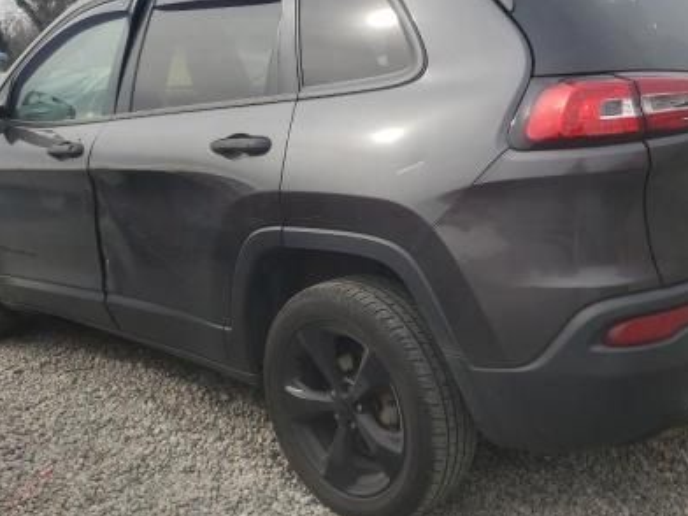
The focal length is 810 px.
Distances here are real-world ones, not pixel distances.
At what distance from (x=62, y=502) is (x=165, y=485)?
12.9 inches

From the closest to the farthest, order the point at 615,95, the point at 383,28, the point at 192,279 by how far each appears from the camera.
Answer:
the point at 615,95, the point at 383,28, the point at 192,279

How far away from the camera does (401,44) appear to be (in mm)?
2261

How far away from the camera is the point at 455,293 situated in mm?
2050

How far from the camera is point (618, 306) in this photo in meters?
1.87

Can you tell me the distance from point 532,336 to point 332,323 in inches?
25.4

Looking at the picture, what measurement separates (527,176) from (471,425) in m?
0.76

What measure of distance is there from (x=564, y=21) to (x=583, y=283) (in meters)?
0.68

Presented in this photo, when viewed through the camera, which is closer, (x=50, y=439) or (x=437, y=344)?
(x=437, y=344)

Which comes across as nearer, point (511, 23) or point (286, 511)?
point (511, 23)

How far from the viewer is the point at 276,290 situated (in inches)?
105

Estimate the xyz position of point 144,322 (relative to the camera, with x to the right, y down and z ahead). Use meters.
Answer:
(-0.75, 0.24, 3.14)

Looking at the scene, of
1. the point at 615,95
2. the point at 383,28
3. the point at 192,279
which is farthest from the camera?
the point at 192,279

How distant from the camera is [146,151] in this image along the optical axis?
9.49ft

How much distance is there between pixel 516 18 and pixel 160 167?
1.36 m

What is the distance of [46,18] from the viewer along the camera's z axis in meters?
58.5

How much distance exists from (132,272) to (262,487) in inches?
37.1

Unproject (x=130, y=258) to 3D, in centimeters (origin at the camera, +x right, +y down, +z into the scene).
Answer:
(-79, 0, 309)

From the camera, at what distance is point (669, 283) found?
1906mm

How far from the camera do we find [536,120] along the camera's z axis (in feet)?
6.26

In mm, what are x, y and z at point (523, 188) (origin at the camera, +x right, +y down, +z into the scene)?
(430, -166, 1899)

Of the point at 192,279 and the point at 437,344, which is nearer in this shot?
the point at 437,344

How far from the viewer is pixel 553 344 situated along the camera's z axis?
194cm
